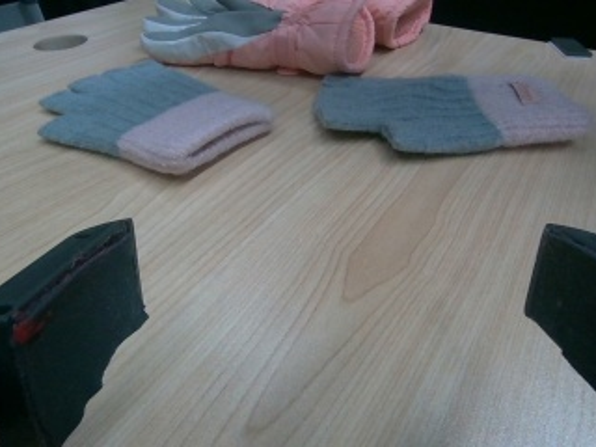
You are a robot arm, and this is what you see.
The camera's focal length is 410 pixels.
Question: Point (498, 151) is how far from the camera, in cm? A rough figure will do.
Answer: roughly 24 cm

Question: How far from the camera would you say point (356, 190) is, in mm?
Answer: roughly 210 mm

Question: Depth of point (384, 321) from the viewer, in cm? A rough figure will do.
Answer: roughly 15 cm

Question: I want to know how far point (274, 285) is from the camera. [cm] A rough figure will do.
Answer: roughly 16 cm

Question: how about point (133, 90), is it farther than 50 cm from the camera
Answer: nope

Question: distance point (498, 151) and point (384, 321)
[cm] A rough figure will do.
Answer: roughly 15 cm

